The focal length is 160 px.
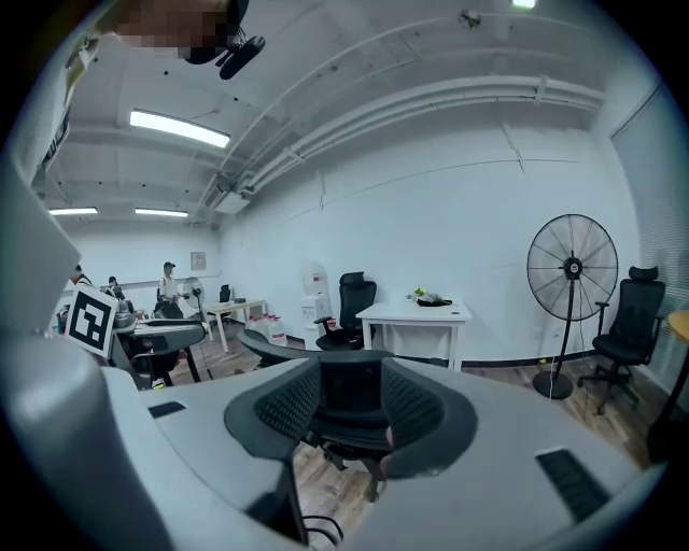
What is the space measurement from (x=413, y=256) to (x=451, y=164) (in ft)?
3.959

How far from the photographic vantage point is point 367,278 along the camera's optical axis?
2098mm

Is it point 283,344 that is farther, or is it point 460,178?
point 283,344

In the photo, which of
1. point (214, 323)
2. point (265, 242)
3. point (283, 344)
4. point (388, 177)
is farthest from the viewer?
point (214, 323)

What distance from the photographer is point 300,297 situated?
2749 mm

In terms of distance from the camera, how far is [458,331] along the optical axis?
44.39 inches

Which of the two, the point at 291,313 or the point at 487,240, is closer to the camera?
the point at 487,240

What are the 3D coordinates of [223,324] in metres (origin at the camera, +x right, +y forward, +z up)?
(-3.863, 4.366, -1.485)

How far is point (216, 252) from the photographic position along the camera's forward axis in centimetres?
472.8

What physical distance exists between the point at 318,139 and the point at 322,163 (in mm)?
635

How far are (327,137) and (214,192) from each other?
2714 millimetres

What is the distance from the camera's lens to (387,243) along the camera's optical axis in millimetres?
1943

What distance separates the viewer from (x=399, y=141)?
1.759 metres

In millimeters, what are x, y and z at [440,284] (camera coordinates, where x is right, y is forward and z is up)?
(1044, 1651, -79)

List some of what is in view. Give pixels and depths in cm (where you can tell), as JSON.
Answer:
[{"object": "desk", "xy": [415, 313], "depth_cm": 135.2}, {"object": "office chair", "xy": [350, 405]}]

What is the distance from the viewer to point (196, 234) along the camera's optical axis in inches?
162.55

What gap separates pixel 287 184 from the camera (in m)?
2.836

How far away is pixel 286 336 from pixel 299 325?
526mm
